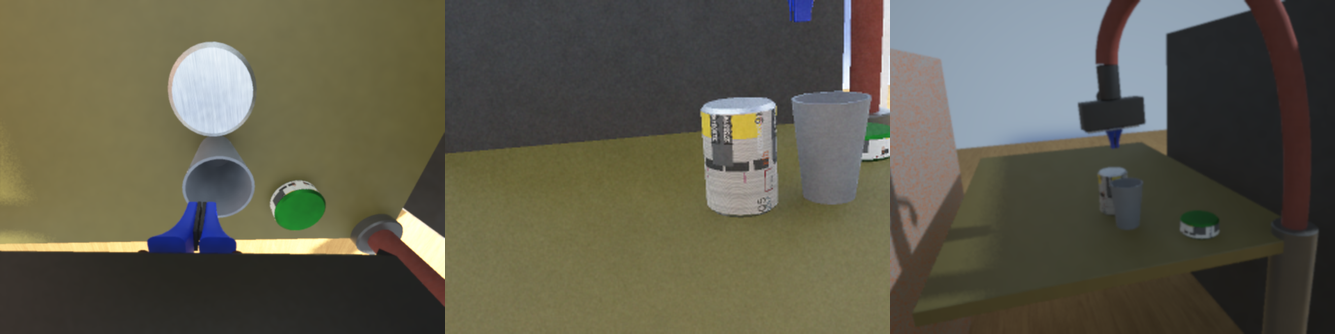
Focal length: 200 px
Input: From this vantage point, how far off is the surface at [54, 105]? Answer in centimetres.
Output: 26.1
Input: Compute the depth difference, the surface at [69, 13] minus the can @ [212, 89]. Answer in centimetres.
Output: 5.9
Input: From where this photo was taken, how far away is the cup @ [219, 177]? Answer in centimetres.
Output: 28.4
Input: Which has more distance from the camera: the surface at [407, 218] or the surface at [22, 225]?
Output: surface at [407, 218]
Input: how far away is the surface at [123, 76] from the camera in this shot
Answer in centimetres.
Output: 25.0
Input: depth of the surface at [157, 188]
Answer in centimetres.
Output: 32.6
